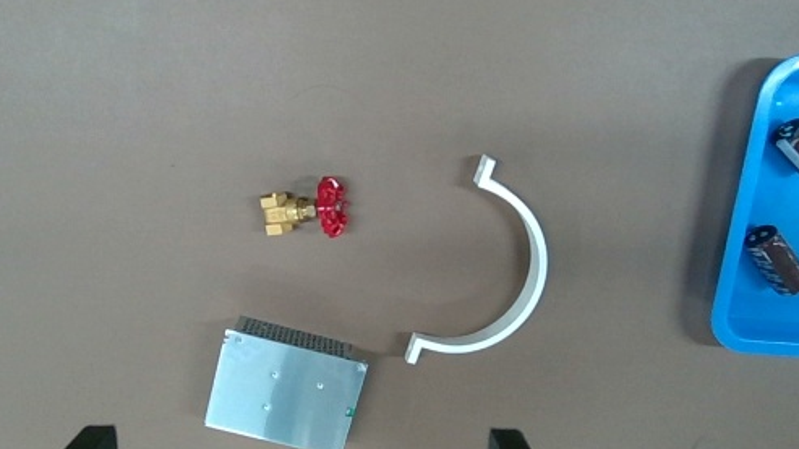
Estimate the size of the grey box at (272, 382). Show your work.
Actual size ≈ 13.0 cm
Edges: (217, 369), (357, 404)
Apparent size = √((357 − 217)² + (404 − 369)²) = 144 px
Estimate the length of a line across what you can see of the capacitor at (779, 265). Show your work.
Actual size ≈ 6.6 cm
Edges: (754, 227), (797, 292)
Apparent size = √((797 − 754)² + (292 − 227)²) = 78 px
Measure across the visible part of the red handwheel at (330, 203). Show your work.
Actual size ≈ 5.1 cm
Edges: (328, 177), (334, 236)
Apparent size = √((334 − 328)² + (236 − 177)²) = 59 px
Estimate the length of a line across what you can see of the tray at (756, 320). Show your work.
Actual size ≈ 25.9 cm
Edges: (783, 62), (783, 354)
Apparent size = 354 − 62 = 292 px
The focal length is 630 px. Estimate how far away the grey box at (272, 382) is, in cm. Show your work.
Distance from the camera = focal length × actual size / apparent size = 630 × 13.0 / 144 = 56.9 cm
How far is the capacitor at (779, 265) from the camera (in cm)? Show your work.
Distance from the camera = focal length × actual size / apparent size = 630 × 6.6 / 78 = 53.3 cm
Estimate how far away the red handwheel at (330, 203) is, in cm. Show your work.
Distance from the camera = focal length × actual size / apparent size = 630 × 5.1 / 59 = 54.5 cm
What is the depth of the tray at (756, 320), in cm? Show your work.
Distance from the camera = focal length × actual size / apparent size = 630 × 25.9 / 292 = 55.9 cm
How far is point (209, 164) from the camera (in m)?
0.561
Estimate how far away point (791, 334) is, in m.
0.575
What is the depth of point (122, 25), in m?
0.534
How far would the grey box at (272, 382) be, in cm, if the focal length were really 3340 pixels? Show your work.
Distance from the camera = focal length × actual size / apparent size = 3340 × 13.0 / 144 = 301.5 cm
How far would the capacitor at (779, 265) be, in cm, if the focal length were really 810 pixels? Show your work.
Distance from the camera = focal length × actual size / apparent size = 810 × 6.6 / 78 = 68.5 cm
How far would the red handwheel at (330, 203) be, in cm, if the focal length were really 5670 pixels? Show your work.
Distance from the camera = focal length × actual size / apparent size = 5670 × 5.1 / 59 = 490.1 cm
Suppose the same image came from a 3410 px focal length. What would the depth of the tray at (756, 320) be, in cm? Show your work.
Distance from the camera = focal length × actual size / apparent size = 3410 × 25.9 / 292 = 302.5 cm
